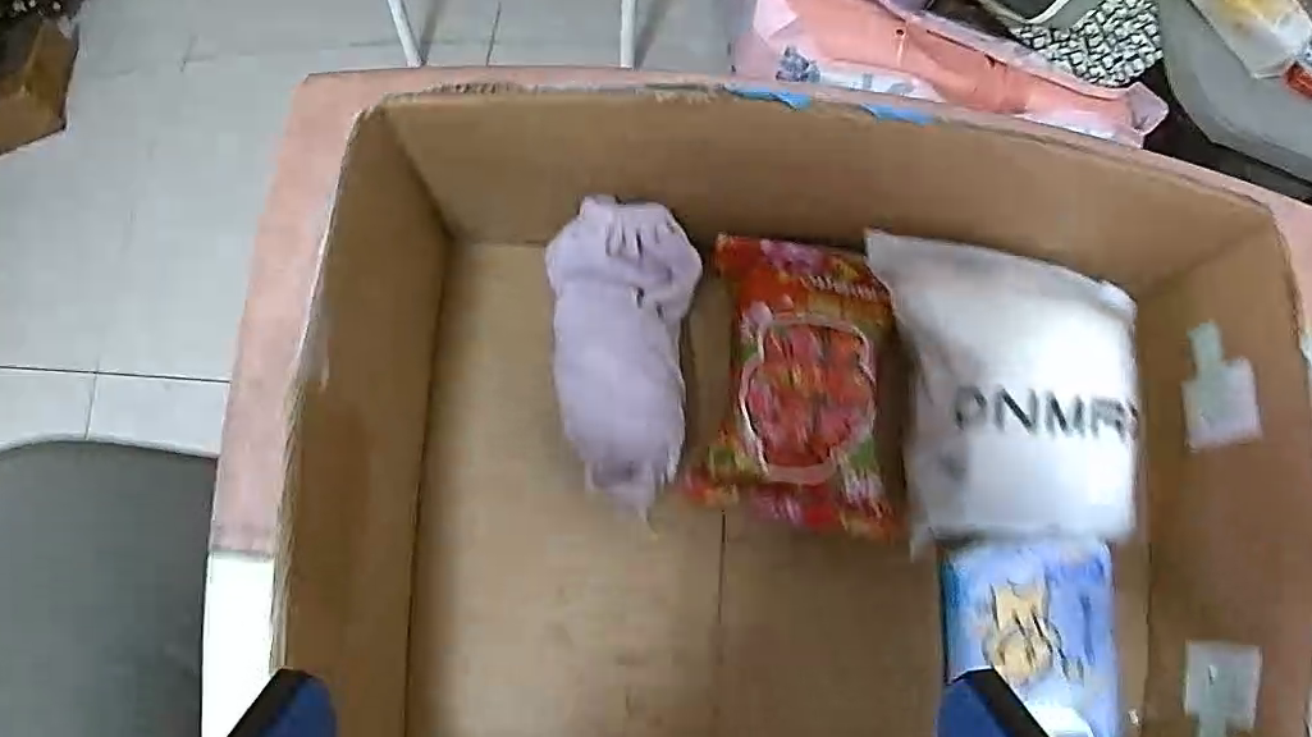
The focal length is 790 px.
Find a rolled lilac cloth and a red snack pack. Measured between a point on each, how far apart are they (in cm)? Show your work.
Rolled lilac cloth: pixel (627, 349), depth ≈ 27.4 cm
Red snack pack: pixel (807, 388), depth ≈ 28.2 cm
Offset across the image ≈ 6.7 cm
Depth offset = 28.2 - 27.4 = 0.8 cm
Straight-line distance = √(offset across the image² + depth offset²) = √(6.7² + 0.8²) = 6.7 cm
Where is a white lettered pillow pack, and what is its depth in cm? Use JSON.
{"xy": [1024, 401], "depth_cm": 25.0}
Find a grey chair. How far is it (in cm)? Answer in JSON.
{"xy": [26, 644], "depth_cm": 25.2}
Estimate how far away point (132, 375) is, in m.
1.084
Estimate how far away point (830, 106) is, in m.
0.220
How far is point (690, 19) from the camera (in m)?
1.165
